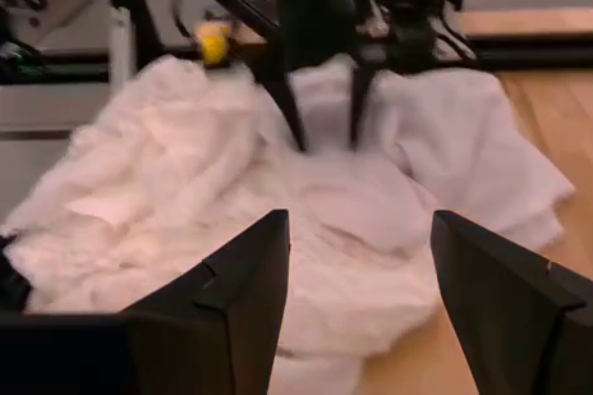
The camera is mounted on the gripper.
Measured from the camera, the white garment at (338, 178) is 345 mm away.
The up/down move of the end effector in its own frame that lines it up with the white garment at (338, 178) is 76 mm down.
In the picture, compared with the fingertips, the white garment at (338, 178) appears higher.
